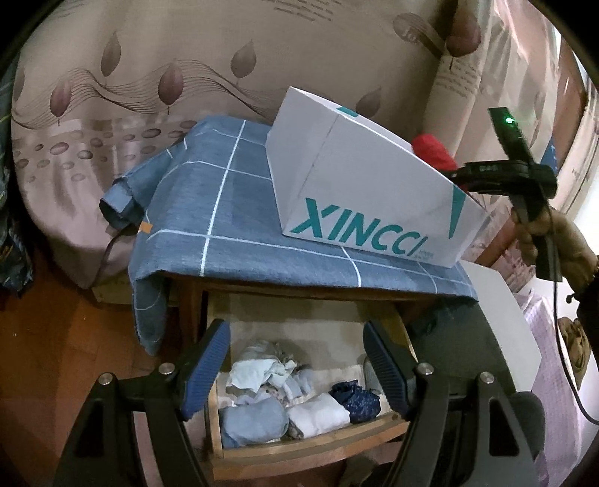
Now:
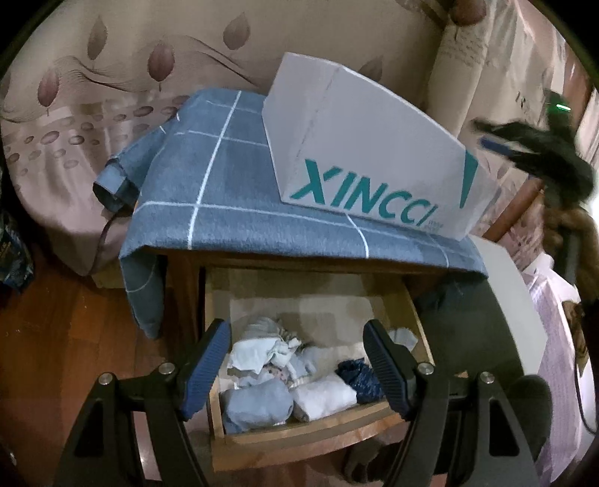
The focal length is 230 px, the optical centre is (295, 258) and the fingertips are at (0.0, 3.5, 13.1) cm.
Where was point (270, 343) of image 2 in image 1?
[268, 364]
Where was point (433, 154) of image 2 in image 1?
[423, 190]
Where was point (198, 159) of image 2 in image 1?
[207, 190]
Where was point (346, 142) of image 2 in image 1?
[343, 183]
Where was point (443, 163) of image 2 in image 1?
[432, 198]
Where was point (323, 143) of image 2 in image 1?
[322, 184]
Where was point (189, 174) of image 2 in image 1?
[200, 204]
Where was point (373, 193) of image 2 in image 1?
[367, 227]
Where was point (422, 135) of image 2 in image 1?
[412, 175]
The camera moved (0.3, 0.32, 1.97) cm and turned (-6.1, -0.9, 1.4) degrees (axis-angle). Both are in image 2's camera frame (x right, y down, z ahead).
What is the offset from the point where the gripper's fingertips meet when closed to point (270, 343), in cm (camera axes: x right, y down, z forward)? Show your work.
In image 1: (268, 364)
Lens distortion: small
Corrected for the turn = (268, 364) rotated by (6.1, 0.9, -1.4) degrees = (275, 336)
Parallax in y = 336 - 343 = -7 px, too small to triangulate
Estimated depth: about 28.3 cm
Right of the camera: about -3.2 cm
Down from the camera: about 11.0 cm
Offset = (right, down, depth) - fingertips = (-3.2, 11.0, 28.3) - (0.0, 3.5, 13.1) = (-3.2, 7.5, 15.2) cm
Between the fingers? no
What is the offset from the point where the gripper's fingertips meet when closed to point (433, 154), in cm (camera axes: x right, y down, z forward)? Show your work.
In image 1: (423, 190)
Lens distortion: too large to triangulate
Estimated depth: about 15.3 cm
Right of the camera: about 11.6 cm
Down from the camera: about -8.8 cm
Offset = (right, down, depth) - fingertips = (11.6, -8.8, 15.3) - (0.0, 3.5, 13.1) = (11.6, -12.3, 2.2) cm
Between the fingers? no
